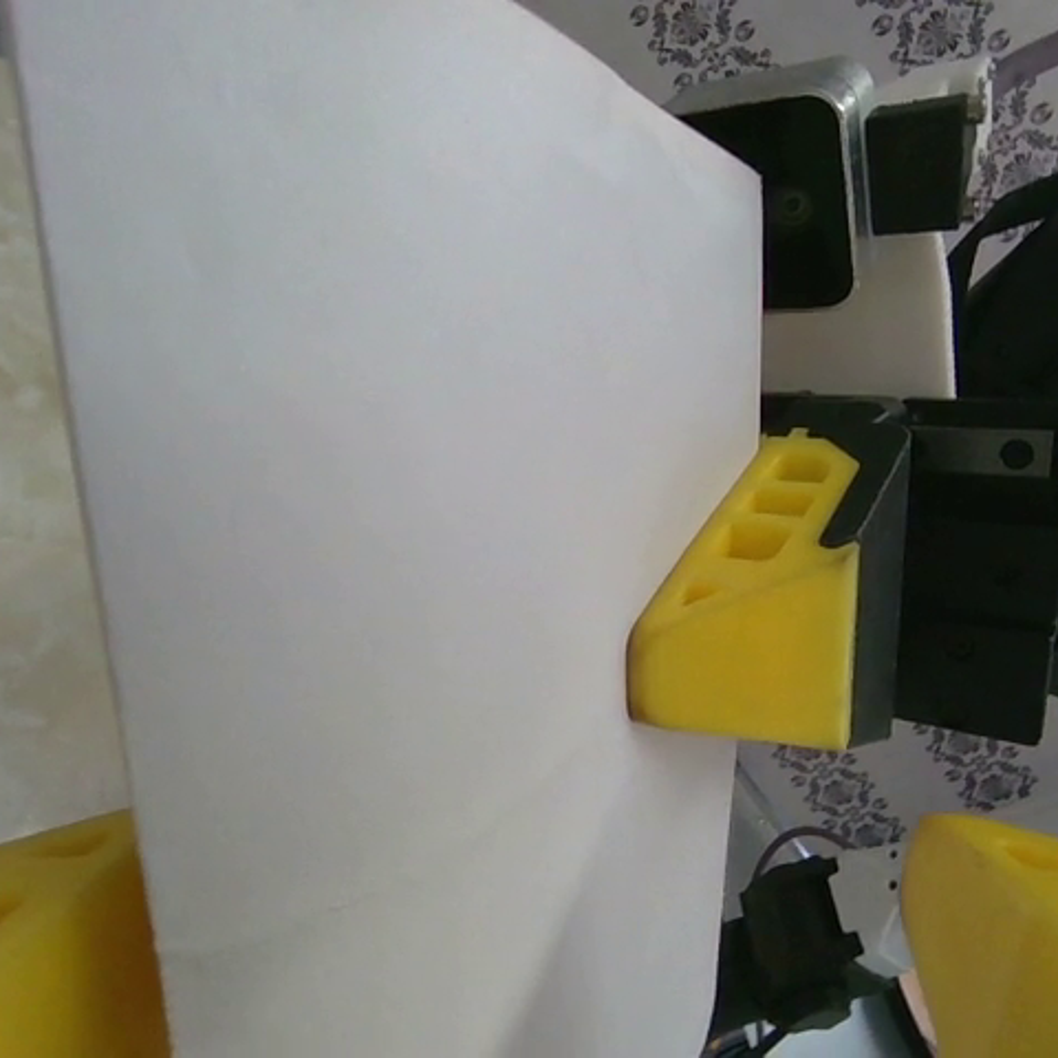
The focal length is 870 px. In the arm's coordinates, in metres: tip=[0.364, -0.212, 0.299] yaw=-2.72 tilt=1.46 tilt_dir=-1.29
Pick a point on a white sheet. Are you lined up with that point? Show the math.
White sheet: pixel (406, 292)
Going straight down, the gripper lands at: (494, 884)
Error right in the image ~ -0.051 m
Error up in the image ~ 0.020 m
Image right, in the arm's axes = (cos(yaw), sin(yaw)) = (cos(-2.72), sin(-2.72)) = (-0.912, -0.409)
Image up, in the arm's axes = (-sin(yaw), cos(yaw)) = (0.409, -0.912)
Move = error right * image right + error up * image up = -0.051 * (-0.912, -0.409) + 0.020 * (0.409, -0.912) = (0.055, 0.003) m
New position = tip + move = (0.364, -0.212) + (0.055, 0.003) = (0.419, -0.209) m
Distance to move = sqrt(0.055**2 + 0.003**2) = 0.055 m
Lined up (within 0.02 m)? 0.055 >= 0.02, so no
